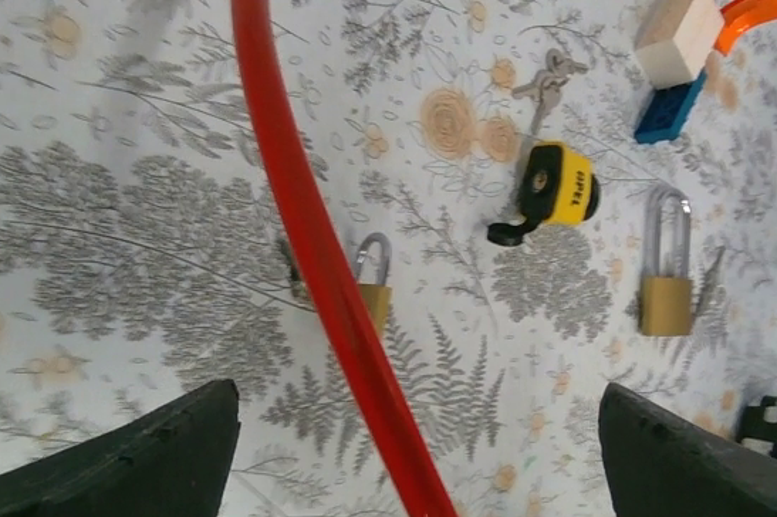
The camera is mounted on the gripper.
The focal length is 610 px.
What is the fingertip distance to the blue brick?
Approximately 393 millimetres.

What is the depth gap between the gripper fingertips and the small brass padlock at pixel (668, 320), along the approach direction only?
Approximately 219 millimetres.

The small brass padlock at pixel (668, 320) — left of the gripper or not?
No.

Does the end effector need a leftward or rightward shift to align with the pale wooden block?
Right.

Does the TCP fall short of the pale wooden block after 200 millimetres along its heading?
Yes.

